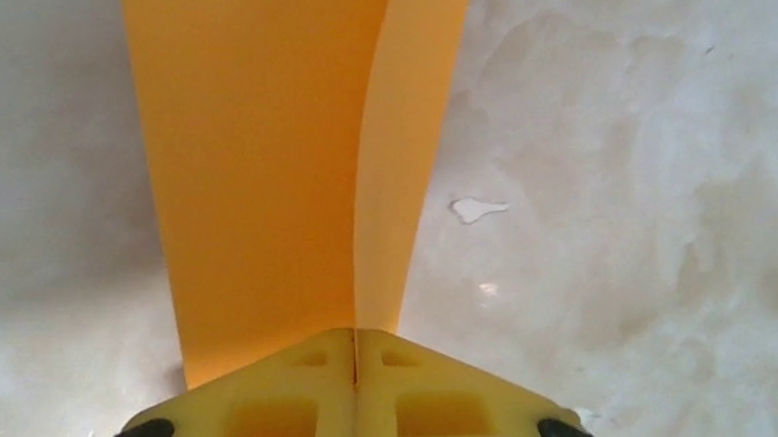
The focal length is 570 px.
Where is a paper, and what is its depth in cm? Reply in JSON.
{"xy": [272, 25], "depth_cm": 11.5}
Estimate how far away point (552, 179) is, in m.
0.156
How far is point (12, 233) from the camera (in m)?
0.120
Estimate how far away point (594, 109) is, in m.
0.158
